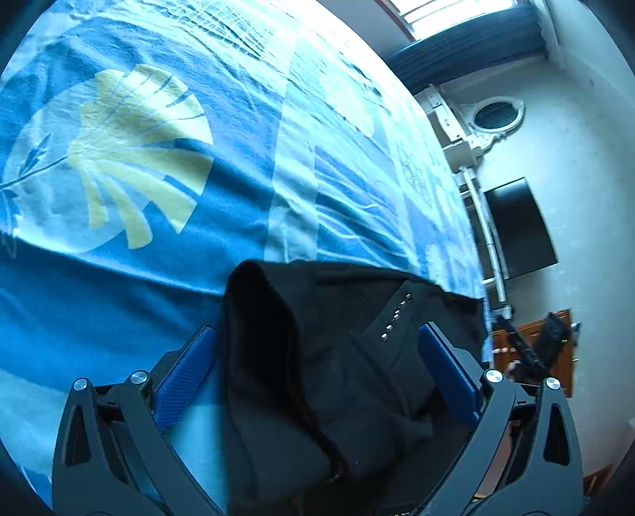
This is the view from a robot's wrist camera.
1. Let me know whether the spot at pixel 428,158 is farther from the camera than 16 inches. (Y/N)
Y
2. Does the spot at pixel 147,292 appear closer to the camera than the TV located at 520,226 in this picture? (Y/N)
Y
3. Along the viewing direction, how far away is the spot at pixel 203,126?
The spot at pixel 203,126 sits about 12.9 centimetres away.
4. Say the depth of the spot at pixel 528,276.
It's roughly 149.5 centimetres from the lens.
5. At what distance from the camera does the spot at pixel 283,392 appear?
It's about 11.5 centimetres away.
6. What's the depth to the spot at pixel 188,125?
I'd estimate 12.1 centimetres.
